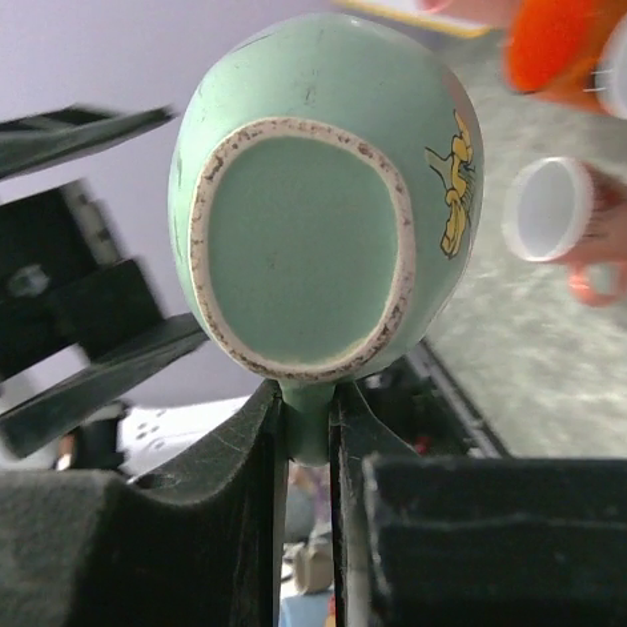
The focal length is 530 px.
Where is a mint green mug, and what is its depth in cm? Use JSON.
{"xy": [326, 183], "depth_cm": 9.0}
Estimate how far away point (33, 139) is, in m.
0.201
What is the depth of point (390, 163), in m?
0.089
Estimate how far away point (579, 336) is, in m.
0.417
